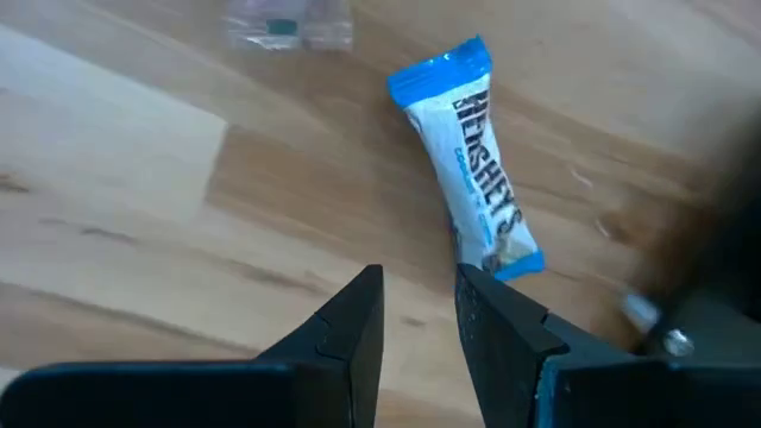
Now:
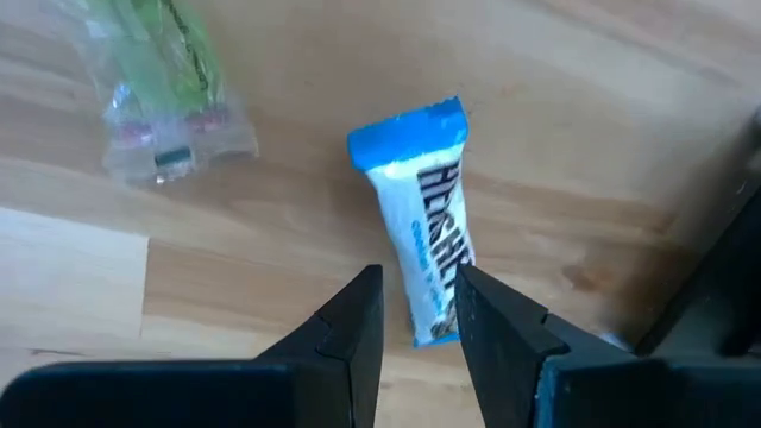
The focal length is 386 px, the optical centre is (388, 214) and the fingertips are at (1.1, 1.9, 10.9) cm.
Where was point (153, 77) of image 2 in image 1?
out of view
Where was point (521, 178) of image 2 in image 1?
[573, 112]
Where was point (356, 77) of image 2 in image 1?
out of view
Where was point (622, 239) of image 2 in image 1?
[658, 192]
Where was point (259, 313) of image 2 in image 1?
[310, 219]
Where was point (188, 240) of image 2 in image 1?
[263, 129]
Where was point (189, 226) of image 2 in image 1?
[269, 114]
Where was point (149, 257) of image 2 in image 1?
[224, 143]
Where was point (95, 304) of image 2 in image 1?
[159, 187]
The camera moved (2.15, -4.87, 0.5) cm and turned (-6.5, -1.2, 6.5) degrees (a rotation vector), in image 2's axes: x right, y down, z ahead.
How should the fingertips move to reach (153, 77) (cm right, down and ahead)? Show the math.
In image 1: out of view, so can't triangulate
Estimated depth ~ 10.4 cm
Right of the camera = (x - centre x) * depth / focal length = (153 - 388) * 10.4 / 386 = -6.3 cm
Down from the camera = (y - centre y) * depth / focal length = (77 - 214) * 10.4 / 386 = -3.7 cm
Offset = (right, down, depth) - fingertips = (-6.3, -3.7, 10.4) - (1.1, 1.9, 10.9) = (-7.4, -5.6, -0.5) cm
Would the fingertips close on that exact spot? no
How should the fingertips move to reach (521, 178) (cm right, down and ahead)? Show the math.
In image 1: (573, 112)
Lens distortion: small
Corrected for the turn = (573, 112) rotated by (6.5, 1.2, -6.5) degrees = (575, 40)
Shift in y = 40 - 178 = -138 px
Pixels from centre = 40 - 214 = -174 px
Depth = (focal length * move down - pixels from centre * move ahead) / shift = (386 * (-4.87) - (-174) * 0.5) / (-138) = (-1879.82 - (-87)) / (-138) = -1792.82 / (-138) = 13.0 cm
Right of the camera = (x - centre x) * depth / focal length = (521 - 388) * 13.0 / 386 = 4.5 cm
Down from the camera = (y - centre y) * depth / focal length = (178 - 214) * 13.0 / 386 = -1.2 cm
Offset = (right, down, depth) - fingertips = (4.5, -1.2, 13.0) - (1.1, 1.9, 10.9) = (3.4, -3.1, 2.1) cm
Would the fingertips close on that exact spot? no
